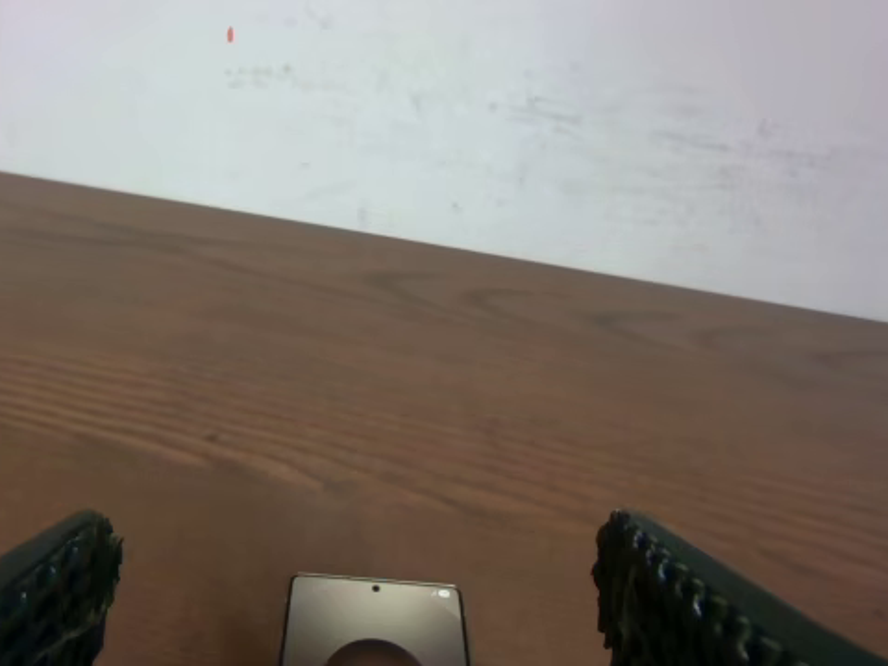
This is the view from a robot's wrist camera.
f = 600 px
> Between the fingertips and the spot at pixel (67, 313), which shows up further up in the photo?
The spot at pixel (67, 313) is further up in the photo.
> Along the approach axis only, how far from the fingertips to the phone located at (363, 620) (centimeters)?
It's 9.9 cm.
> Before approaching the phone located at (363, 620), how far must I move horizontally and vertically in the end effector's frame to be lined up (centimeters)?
Move 0.1 cm to the right and 14.3 cm down.
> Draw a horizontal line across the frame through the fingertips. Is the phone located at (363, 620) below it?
Yes.
